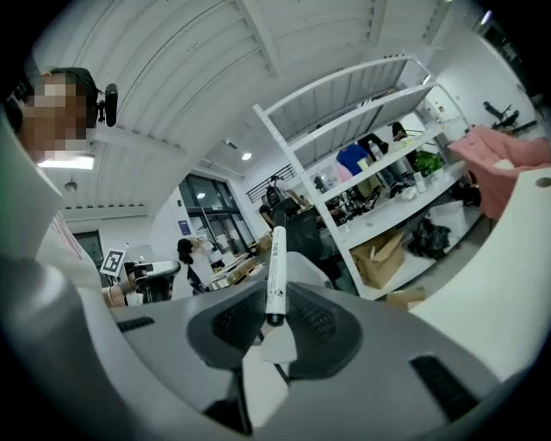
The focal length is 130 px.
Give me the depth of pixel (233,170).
approx. 691.8cm
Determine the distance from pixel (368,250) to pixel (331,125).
approx. 98.4cm
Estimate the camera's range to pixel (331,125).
approx. 74.9cm
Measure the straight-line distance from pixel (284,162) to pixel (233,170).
approx. 289.1cm
